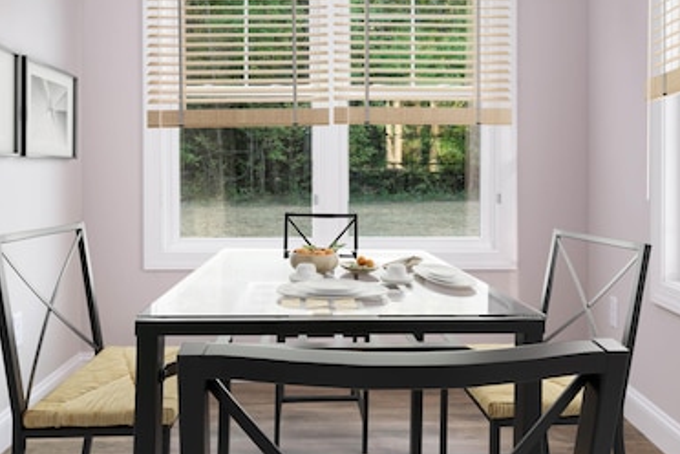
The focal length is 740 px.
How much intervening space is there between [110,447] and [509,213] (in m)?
2.13

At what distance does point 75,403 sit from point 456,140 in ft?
8.19

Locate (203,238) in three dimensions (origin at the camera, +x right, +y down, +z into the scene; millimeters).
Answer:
(-693, 60, 3764)

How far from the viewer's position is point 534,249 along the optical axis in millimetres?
3662

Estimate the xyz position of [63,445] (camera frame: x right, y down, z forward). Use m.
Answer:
(-1.05, 0.83, 2.82)

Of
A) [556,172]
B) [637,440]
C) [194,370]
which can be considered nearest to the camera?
[194,370]

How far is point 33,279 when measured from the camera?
3.02 m

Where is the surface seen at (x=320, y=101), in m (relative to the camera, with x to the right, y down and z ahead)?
(-0.10, -0.62, 3.66)

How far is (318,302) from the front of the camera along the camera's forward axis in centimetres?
170

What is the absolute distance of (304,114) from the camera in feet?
12.0

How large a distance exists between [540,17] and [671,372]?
1.79 m

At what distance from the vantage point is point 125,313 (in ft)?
12.0

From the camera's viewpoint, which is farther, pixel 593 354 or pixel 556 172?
pixel 556 172

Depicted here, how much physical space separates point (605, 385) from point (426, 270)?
4.42 ft

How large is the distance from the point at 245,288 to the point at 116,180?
77.2 inches

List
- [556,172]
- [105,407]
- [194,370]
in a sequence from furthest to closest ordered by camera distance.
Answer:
[556,172] → [105,407] → [194,370]

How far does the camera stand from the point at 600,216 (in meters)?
3.45

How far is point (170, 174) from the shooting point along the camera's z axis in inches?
147

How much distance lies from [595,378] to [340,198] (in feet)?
9.63

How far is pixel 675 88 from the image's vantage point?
260cm

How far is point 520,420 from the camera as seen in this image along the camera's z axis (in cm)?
155

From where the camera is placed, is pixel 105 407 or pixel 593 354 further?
pixel 105 407

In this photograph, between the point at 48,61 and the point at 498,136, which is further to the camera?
the point at 498,136
